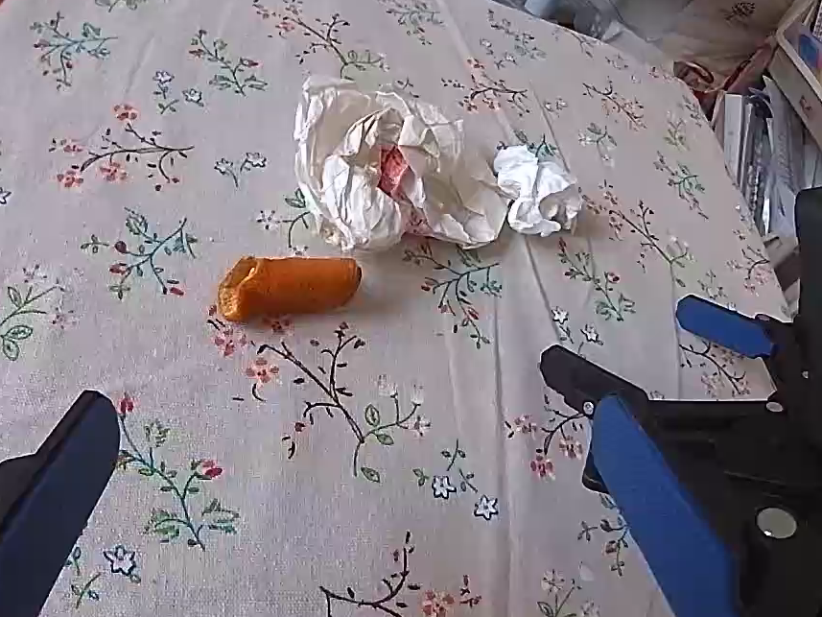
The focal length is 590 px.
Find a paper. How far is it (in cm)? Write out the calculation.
Pixel: (545, 199)
Edges: (505, 198), (573, 179)
Apparent size = √((573 − 505)² + (198 − 179)²) = 71 px
Actual size ≈ 3.4 cm
Depth = focal length × actual size / apparent size = 590 × 3.4 / 71 = 28.3 cm
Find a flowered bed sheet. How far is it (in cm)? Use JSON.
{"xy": [347, 605], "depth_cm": 15.7}
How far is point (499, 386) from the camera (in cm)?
22.3
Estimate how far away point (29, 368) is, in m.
0.168
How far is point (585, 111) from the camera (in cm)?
36.7
